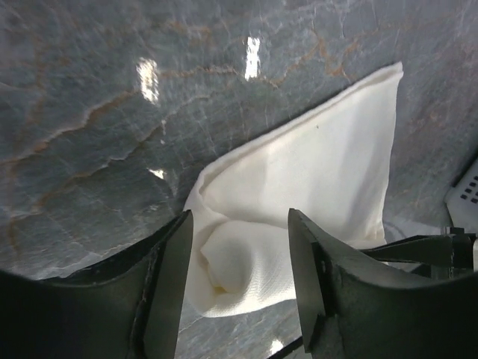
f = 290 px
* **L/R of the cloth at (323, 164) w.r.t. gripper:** right
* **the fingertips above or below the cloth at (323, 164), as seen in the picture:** below
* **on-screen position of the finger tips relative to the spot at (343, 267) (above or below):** above
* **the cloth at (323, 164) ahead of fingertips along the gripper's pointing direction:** 2.7 inches
